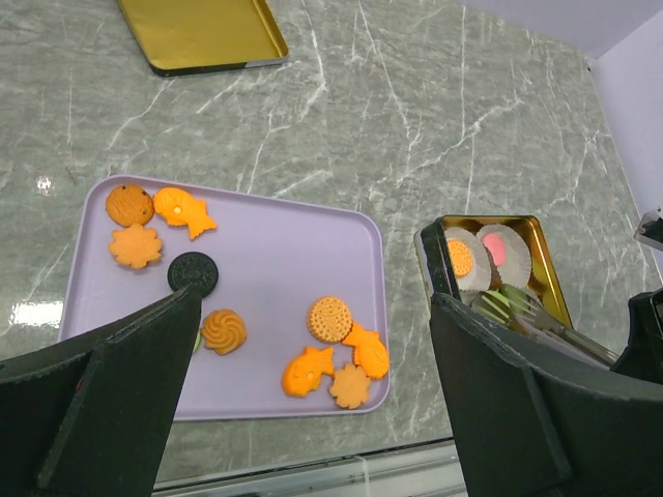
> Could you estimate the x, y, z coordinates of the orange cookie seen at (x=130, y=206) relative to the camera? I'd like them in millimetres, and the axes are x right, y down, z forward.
-188, -42, 378
